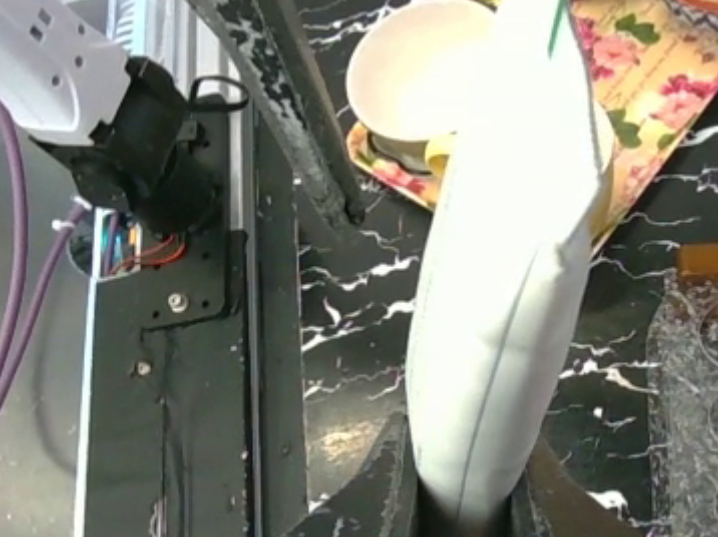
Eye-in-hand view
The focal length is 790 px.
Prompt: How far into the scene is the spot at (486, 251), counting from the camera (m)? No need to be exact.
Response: 0.07 metres

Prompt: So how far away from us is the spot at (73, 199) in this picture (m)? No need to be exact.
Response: 0.69 metres

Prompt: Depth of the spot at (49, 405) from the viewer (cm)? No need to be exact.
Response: 62 centimetres

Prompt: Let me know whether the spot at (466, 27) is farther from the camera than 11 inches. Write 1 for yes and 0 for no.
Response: 1

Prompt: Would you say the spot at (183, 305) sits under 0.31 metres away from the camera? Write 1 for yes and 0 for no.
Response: 0

